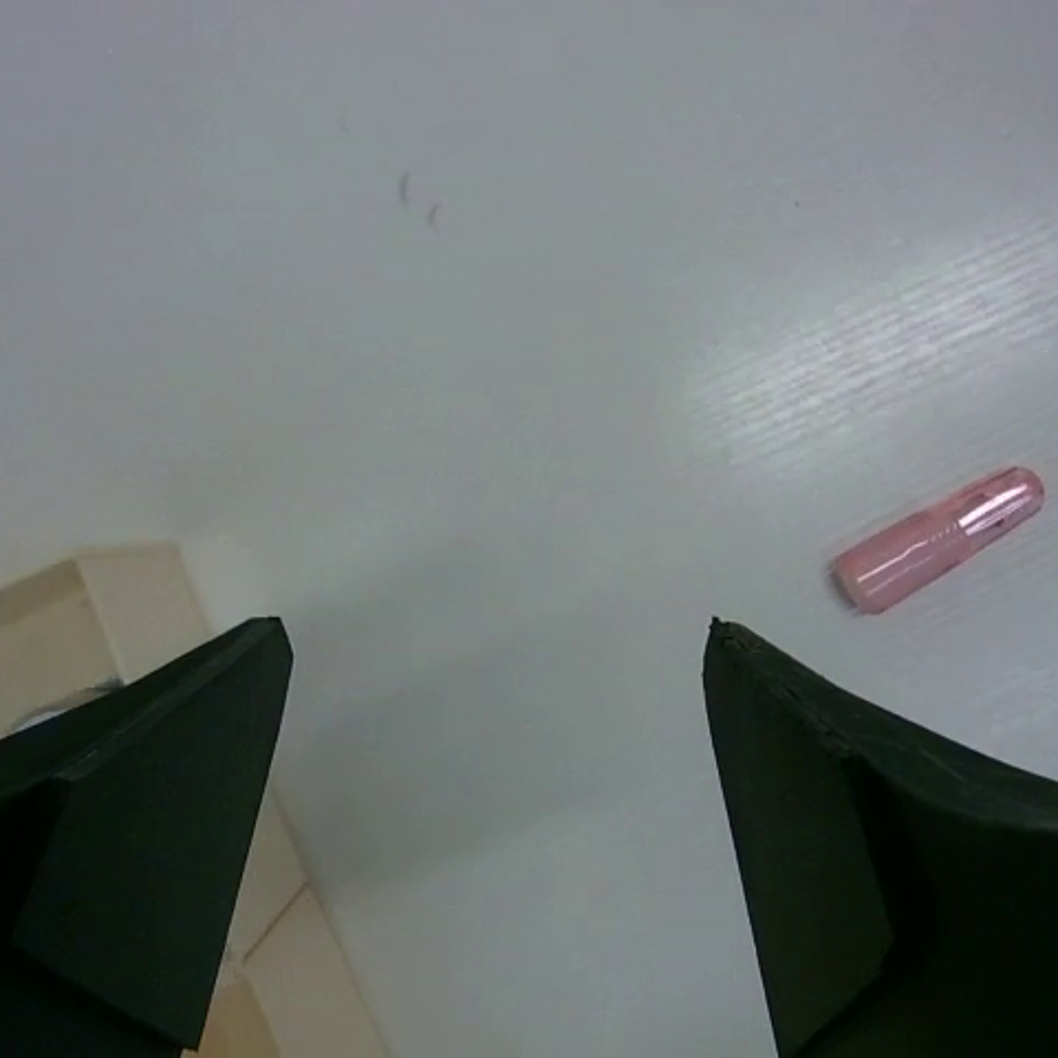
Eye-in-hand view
length estimate for the pink-ended highlighter at (887, 567) (mm): 87
the pink-ended highlighter at (887, 567) width, estimated (mm): 24
the pink-ended highlighter at (887, 567) z-depth (mm): 340
